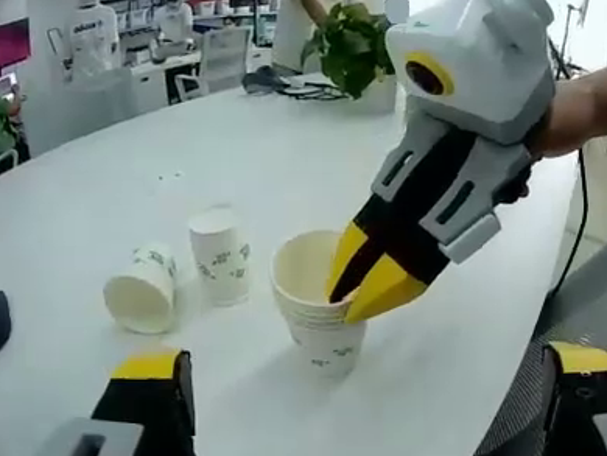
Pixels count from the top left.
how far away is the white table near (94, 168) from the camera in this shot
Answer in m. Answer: 0.656 metres
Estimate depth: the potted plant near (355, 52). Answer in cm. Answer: 70.1 centimetres
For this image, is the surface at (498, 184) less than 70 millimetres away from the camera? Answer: nope
